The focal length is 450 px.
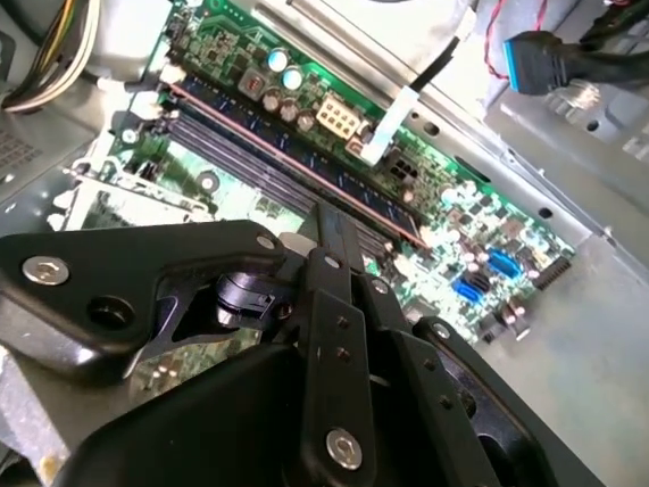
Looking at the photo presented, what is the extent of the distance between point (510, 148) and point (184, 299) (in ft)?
0.525

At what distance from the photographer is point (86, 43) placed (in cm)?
19.8

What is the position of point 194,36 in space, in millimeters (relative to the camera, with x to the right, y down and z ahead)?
(-58, -92, 197)

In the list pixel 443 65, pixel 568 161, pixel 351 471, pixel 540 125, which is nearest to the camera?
pixel 351 471

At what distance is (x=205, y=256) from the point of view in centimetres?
9.3

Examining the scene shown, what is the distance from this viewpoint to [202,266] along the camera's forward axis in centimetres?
9.2

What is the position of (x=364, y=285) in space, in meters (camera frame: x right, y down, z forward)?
(0.011, 0.012, 0.126)

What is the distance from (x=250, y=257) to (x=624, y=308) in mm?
204

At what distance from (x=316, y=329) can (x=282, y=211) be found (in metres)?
0.161

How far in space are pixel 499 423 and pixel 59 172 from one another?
0.201 m

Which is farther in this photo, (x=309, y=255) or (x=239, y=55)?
(x=239, y=55)

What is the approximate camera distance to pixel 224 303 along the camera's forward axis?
105 millimetres

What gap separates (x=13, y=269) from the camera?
6.5 cm

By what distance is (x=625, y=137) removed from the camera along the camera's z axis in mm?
140

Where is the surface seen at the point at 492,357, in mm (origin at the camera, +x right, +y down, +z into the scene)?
(102, 70, 277)

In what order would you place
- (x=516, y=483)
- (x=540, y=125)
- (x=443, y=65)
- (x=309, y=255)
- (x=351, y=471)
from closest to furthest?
(x=351, y=471), (x=516, y=483), (x=309, y=255), (x=540, y=125), (x=443, y=65)

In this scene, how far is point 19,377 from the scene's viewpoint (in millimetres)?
62

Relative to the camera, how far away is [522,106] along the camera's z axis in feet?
0.664

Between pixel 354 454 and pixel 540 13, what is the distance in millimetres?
221

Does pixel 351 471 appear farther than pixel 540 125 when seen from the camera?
No

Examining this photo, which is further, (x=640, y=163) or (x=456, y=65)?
(x=456, y=65)

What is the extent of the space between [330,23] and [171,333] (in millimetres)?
171

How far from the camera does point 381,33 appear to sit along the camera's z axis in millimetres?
213
